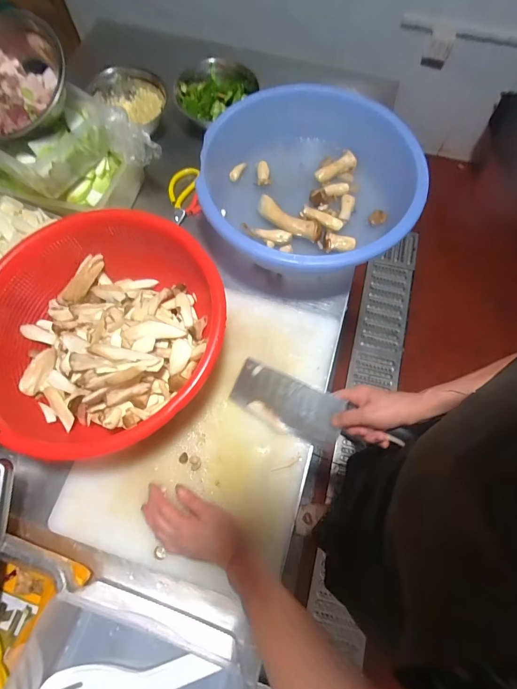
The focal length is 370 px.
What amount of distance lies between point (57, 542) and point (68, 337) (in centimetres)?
29.9

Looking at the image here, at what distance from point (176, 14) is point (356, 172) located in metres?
0.966

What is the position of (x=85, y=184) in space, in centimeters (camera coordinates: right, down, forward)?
(-27.7, -25.7, 58.9)

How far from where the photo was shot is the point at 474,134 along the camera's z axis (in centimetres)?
133.4

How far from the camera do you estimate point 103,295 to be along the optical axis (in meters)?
0.589

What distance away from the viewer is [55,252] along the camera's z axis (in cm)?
57.1

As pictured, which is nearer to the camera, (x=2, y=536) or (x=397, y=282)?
(x=2, y=536)

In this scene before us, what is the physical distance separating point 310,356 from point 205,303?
19.4cm

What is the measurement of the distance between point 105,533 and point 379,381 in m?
0.992

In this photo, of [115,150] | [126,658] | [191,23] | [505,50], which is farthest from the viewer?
[191,23]

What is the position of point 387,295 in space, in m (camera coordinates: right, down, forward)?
(0.478, -0.182, 1.364)

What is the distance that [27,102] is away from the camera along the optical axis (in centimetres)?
51.1

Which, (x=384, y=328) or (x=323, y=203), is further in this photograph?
(x=384, y=328)

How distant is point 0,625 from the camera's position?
1.587 ft

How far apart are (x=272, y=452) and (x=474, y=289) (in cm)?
141.1

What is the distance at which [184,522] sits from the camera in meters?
0.473

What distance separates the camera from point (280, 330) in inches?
24.47

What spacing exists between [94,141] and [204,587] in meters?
0.687

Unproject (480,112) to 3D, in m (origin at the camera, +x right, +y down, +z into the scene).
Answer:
(0.758, -0.792, 1.253)

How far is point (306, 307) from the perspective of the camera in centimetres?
65.3

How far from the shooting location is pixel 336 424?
1.756ft

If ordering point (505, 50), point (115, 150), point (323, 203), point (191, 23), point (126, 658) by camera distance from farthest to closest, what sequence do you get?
1. point (191, 23)
2. point (505, 50)
3. point (323, 203)
4. point (115, 150)
5. point (126, 658)

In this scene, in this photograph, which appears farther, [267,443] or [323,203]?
[323,203]
